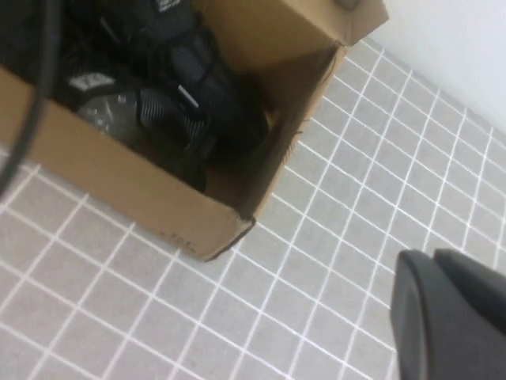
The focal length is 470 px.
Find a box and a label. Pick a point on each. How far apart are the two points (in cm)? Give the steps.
Box: at (287, 43), depth: about 46.9 cm
Label: at (90, 81), depth: about 36.2 cm
Offset across the image: about 17.0 cm
Depth offset = 46.9 - 36.2 = 10.7 cm
Total distance = sqrt(offset across the image^2 + depth offset^2) = sqrt(17.0^2 + 10.7^2) = 20.1 cm
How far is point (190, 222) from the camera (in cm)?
38.1
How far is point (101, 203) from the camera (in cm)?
43.8
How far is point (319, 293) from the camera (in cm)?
48.4
